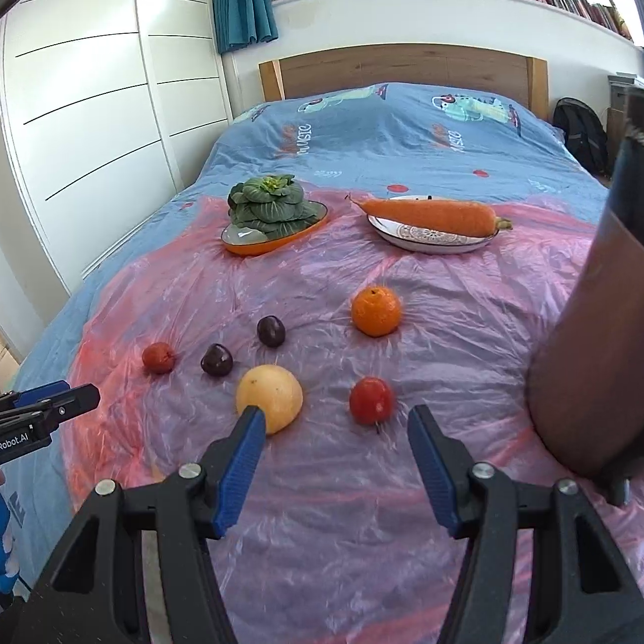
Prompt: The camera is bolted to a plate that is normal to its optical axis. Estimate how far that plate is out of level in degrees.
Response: approximately 48 deg

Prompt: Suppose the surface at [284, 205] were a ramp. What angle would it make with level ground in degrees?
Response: approximately 56 deg

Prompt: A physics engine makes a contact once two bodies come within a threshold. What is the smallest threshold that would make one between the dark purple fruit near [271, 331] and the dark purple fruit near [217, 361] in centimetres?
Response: approximately 3.0 centimeters

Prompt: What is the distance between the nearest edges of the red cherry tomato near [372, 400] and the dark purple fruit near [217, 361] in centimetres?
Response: approximately 11.4 centimeters

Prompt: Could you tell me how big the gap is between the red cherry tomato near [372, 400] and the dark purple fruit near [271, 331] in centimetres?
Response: approximately 9.2 centimeters

